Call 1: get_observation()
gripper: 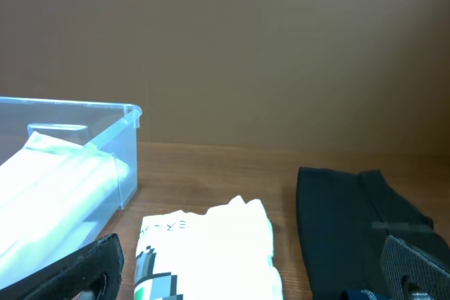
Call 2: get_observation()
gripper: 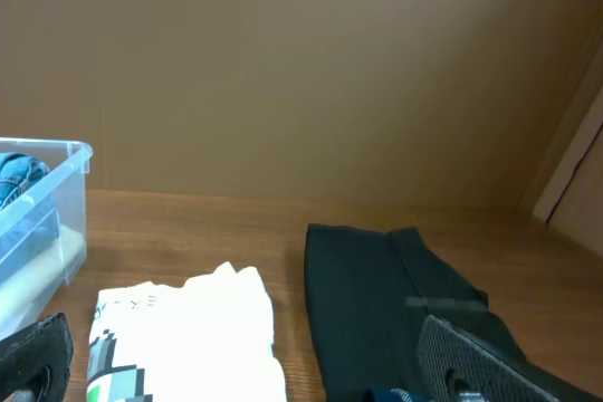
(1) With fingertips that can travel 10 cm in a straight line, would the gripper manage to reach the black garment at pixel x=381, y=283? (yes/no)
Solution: No.
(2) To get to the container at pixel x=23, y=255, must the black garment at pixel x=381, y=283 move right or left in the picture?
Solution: Left.
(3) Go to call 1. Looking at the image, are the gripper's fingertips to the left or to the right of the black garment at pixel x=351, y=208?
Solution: Left.
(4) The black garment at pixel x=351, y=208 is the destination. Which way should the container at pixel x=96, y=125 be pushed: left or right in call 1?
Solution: Right.
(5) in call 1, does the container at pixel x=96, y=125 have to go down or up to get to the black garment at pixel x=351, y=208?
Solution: Down.
